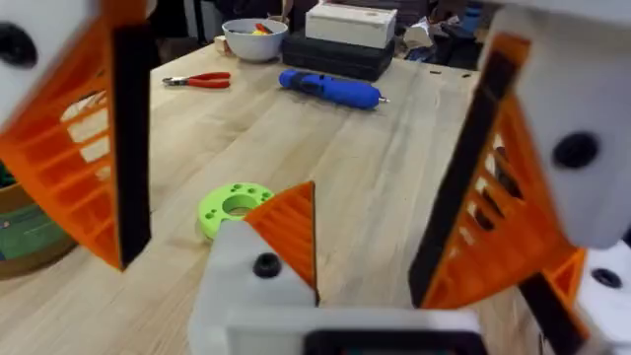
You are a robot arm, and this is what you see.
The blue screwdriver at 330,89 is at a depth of 66.7 centimetres.
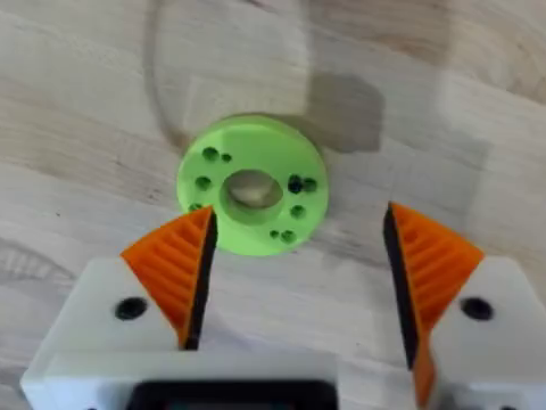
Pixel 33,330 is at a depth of 34.7 centimetres.
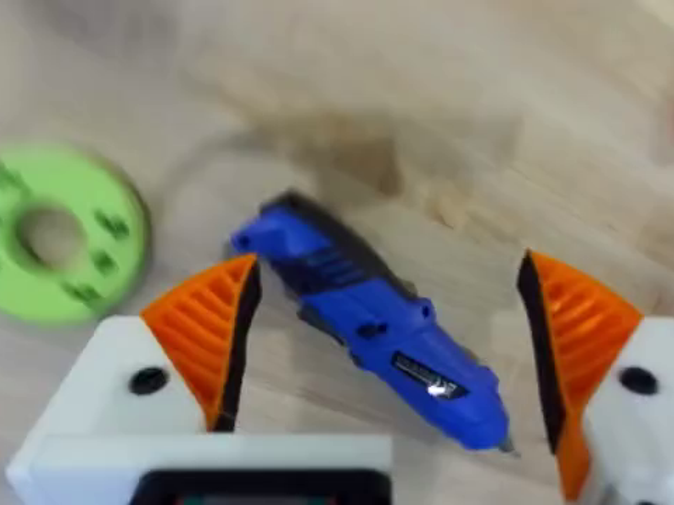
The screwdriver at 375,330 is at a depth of 28.8 centimetres.
